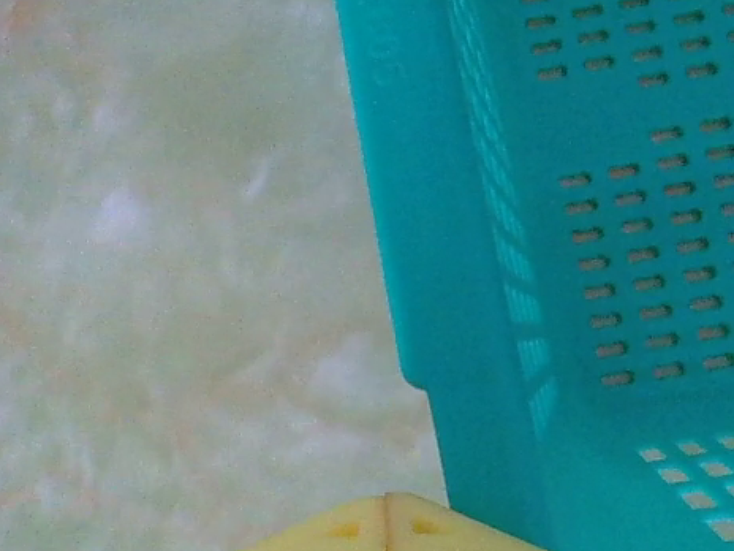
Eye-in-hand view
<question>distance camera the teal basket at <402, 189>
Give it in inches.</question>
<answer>3.5in</answer>
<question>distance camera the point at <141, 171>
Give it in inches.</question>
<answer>8.5in</answer>
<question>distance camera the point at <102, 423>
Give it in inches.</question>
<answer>8.1in</answer>
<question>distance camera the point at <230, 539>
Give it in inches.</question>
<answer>7.7in</answer>
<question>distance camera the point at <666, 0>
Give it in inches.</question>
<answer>7.2in</answer>
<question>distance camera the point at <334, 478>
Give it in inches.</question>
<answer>7.6in</answer>
